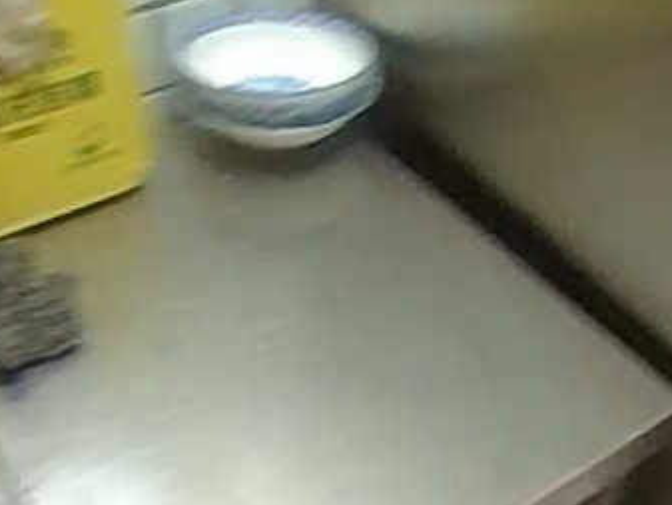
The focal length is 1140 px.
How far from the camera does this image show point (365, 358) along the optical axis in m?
1.022

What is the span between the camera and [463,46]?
1276mm

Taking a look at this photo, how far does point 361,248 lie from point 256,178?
0.478 feet

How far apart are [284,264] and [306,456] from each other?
0.785 feet

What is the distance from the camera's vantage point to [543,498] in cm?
90.3

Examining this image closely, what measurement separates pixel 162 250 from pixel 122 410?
20.1 centimetres

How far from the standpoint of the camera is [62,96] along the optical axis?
103.7cm

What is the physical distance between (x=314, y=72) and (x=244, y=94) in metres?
0.123

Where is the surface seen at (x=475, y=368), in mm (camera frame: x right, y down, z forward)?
(124, 102, 998)

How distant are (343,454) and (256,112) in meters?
0.372

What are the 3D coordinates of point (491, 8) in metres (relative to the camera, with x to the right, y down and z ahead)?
(0.184, -0.285, 1.356)

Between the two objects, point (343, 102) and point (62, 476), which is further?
point (343, 102)

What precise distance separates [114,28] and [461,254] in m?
0.381

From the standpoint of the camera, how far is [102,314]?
3.426ft

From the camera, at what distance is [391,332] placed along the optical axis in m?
1.044

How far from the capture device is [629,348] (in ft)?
3.296

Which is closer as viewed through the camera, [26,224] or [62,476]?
[62,476]

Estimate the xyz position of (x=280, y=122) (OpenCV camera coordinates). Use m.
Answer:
(-0.054, -0.127, 1.143)

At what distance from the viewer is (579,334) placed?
1.018 m

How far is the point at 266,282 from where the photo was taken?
43.21 inches
